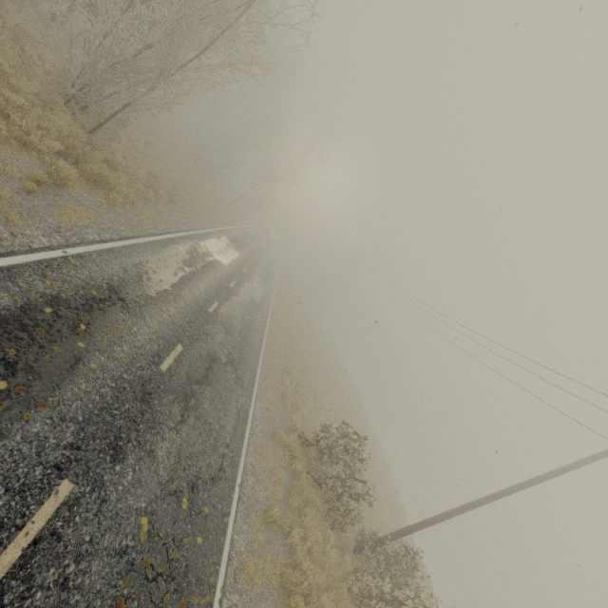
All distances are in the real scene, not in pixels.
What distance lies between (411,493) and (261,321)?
1295 inches

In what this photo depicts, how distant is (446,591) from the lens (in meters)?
24.7

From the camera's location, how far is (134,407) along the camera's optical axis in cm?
638

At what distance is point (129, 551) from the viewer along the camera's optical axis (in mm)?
4727

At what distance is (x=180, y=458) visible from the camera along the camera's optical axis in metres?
6.72

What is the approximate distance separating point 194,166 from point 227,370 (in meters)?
24.7

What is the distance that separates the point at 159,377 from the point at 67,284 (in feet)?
9.59

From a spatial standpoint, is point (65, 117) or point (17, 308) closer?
point (17, 308)

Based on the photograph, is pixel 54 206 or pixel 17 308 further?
pixel 54 206

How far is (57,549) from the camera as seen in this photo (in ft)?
13.0

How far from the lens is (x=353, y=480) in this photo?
12.5 metres

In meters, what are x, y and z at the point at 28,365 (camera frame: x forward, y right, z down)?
(4.98, -4.52, 1.00)

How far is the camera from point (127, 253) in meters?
9.82

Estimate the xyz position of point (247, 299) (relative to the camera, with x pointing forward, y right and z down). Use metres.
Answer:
(19.02, -3.54, -0.27)

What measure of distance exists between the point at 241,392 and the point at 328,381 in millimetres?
16625

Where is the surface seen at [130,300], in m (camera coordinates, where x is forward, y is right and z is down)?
(8.41, -4.79, -0.09)

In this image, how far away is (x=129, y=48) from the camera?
11047mm

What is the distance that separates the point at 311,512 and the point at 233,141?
1263 inches

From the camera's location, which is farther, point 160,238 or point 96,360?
point 160,238

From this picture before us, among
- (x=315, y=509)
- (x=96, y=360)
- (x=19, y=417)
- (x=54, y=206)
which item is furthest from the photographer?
(x=315, y=509)

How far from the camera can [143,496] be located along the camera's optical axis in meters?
5.45

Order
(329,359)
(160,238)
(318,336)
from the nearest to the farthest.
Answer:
(160,238) < (329,359) < (318,336)
